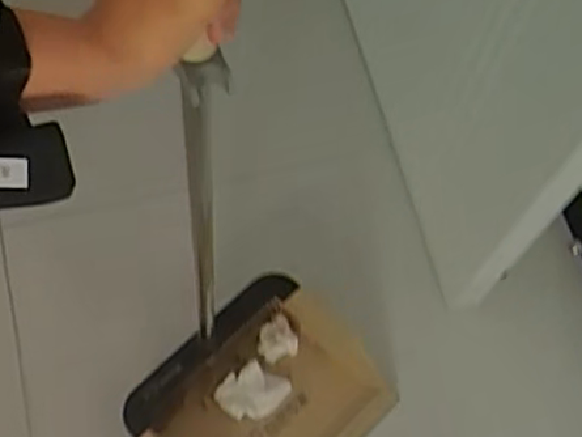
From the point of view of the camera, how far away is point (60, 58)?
1.195 feet

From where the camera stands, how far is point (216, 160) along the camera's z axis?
115.7 centimetres

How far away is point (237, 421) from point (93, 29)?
752 mm

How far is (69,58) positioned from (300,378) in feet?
2.531

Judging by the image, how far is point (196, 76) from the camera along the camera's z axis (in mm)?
458

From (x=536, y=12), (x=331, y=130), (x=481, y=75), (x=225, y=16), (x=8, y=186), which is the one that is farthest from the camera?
(x=331, y=130)

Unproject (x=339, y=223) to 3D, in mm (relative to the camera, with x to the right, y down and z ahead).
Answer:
(73, 7, 1217)

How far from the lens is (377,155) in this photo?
1197 mm

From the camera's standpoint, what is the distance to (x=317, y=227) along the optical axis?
121.2cm

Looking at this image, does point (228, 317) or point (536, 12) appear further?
point (228, 317)

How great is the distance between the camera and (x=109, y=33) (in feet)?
1.238

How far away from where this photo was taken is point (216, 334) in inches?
40.92

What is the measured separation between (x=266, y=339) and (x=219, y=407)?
109 millimetres

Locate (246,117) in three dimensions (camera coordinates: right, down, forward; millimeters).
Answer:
(-63, -144, 1147)

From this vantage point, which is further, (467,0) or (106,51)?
(467,0)

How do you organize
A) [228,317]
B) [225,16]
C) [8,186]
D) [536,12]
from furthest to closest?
[228,317], [536,12], [225,16], [8,186]

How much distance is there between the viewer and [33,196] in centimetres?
36.0

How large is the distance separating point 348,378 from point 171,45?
2.491ft

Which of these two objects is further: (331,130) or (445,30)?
(331,130)

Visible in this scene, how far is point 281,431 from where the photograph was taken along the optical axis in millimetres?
1040

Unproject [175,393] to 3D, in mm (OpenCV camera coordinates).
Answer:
(-143, 217, 1001)

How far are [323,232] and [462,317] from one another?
0.260 metres

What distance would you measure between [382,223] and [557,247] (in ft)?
0.904
